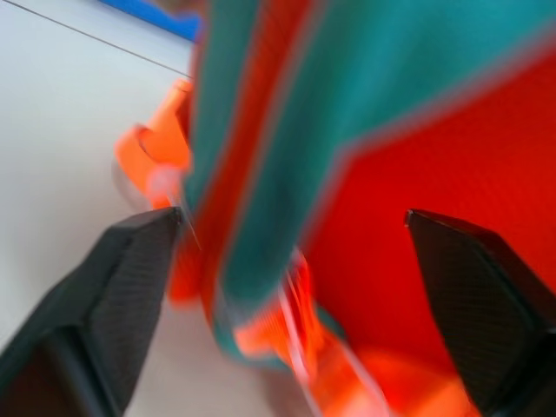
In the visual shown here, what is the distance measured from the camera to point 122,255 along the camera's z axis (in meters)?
0.07

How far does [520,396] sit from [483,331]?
0.039 feet

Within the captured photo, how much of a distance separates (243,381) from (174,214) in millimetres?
95

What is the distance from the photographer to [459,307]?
0.08 metres

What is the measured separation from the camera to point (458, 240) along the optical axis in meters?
0.08

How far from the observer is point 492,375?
0.220 ft

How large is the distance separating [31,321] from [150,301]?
0.082 ft

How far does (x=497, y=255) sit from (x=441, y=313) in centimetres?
2.3

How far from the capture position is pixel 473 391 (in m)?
0.07

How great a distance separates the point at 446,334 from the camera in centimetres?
8.2

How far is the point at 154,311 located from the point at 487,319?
0.07 meters

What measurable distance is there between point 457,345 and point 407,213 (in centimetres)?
3.7

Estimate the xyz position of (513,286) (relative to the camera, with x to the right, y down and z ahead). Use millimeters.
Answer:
(44, 14, 62)

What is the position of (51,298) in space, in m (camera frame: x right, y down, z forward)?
(-0.039, 0.016, 0.060)

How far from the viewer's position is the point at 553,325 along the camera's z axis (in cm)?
5.7

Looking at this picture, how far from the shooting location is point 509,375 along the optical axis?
6.3cm

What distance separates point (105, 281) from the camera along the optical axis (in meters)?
0.06

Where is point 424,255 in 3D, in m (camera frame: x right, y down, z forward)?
(0.043, 0.013, 0.096)
